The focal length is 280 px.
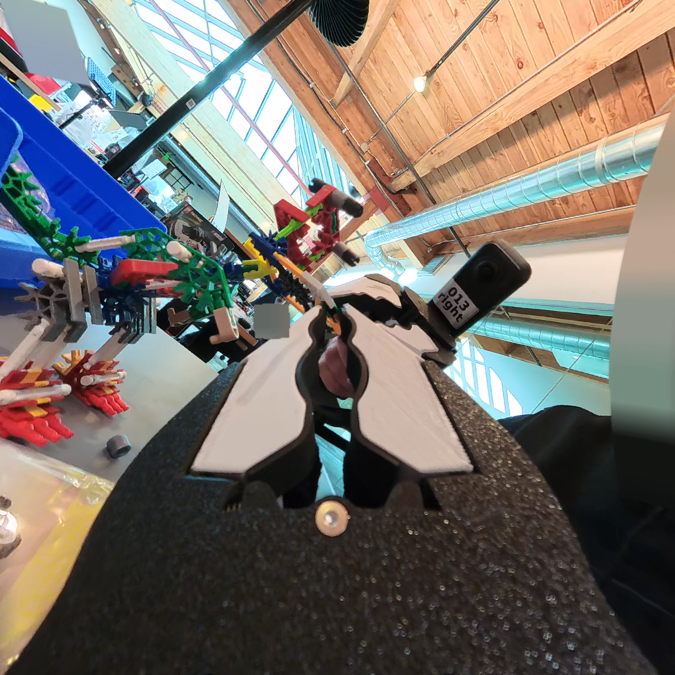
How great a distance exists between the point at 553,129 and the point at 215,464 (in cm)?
334.4

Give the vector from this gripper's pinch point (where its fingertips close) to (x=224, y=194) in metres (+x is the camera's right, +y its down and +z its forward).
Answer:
(-0.703, -0.874, 1.615)

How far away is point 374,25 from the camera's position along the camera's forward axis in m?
2.450

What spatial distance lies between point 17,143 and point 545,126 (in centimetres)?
332.3

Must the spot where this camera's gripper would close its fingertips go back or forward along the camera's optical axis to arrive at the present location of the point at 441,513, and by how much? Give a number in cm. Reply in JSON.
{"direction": "back", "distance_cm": 9.5}

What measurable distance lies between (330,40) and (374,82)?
2.541 m

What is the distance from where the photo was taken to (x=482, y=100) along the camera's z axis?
2537mm

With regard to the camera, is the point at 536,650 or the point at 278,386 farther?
the point at 278,386

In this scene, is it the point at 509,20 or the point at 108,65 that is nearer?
the point at 509,20

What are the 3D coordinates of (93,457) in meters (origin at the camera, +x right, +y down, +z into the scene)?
(-0.128, 0.063, 0.149)

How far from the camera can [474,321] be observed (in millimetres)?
252

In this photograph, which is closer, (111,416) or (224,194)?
(111,416)

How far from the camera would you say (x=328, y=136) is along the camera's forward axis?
144.89 inches

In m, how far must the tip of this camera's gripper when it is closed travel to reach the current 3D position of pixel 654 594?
0.280

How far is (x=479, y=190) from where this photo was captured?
7.668 ft

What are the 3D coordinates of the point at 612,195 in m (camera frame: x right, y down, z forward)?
(2.263, -1.171, 2.332)

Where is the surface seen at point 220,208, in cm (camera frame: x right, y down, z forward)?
(-71.5, -78.6, 172.7)

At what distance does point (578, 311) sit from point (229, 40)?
6195 mm

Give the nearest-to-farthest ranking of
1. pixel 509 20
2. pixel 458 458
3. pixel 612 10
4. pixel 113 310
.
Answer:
pixel 458 458
pixel 113 310
pixel 612 10
pixel 509 20

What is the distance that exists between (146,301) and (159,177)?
5848mm

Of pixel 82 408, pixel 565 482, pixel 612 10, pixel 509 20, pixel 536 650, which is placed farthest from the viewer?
pixel 509 20

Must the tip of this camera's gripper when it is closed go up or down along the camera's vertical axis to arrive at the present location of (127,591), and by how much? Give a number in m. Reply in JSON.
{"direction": "down", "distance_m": 0.054}

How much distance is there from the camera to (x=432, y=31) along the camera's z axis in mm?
2416

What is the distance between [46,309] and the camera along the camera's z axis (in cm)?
12.1

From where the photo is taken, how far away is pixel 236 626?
0.130 ft

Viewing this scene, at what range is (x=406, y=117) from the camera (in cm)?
327.3

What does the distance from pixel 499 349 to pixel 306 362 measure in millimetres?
4960
